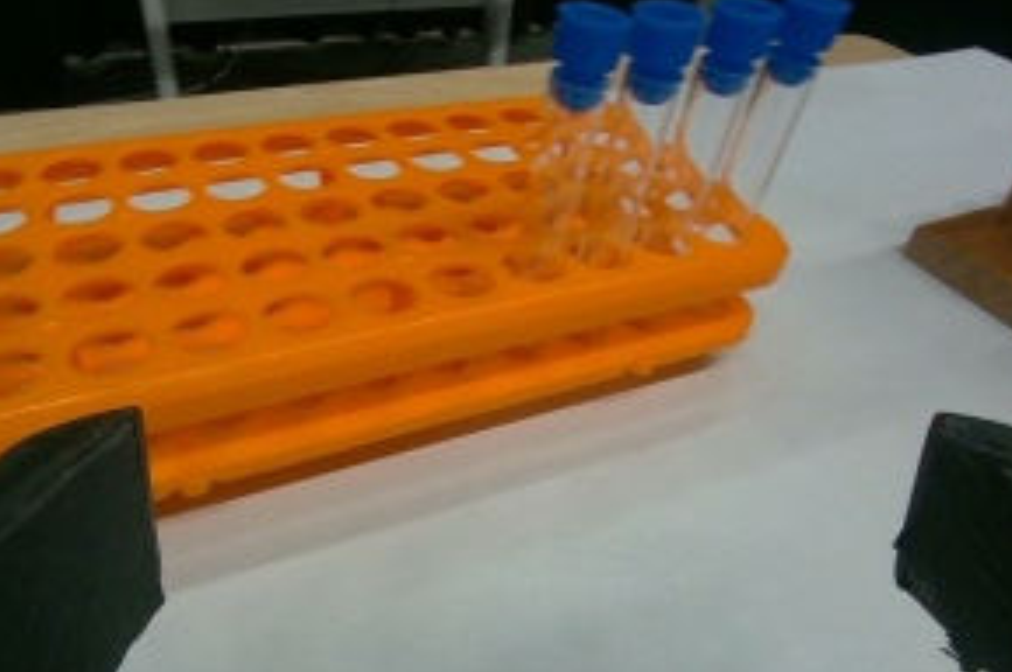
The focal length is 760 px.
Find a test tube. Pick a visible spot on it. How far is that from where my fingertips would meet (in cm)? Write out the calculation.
Where the fingertips would meet: at (520, 461), depth ≈ 11.4 cm
Test tube: at (593, 33), depth ≈ 16.4 cm
Forward = object depth - fingertip depth = 16.4 - 11.4 = 5.0 cm
Right of the fingertips ≈ 2.0 cm
Down from the fingertips ≈ -8.9 cm
Distance = √(forward² + right² + down²) = √(5.0² + 2.0² + (-8.9)²) = 10.4 cm
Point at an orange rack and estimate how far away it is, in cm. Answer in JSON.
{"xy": [246, 278], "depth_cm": 20.0}
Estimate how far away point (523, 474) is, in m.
0.223
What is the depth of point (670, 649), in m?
0.186
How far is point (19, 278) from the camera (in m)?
0.193
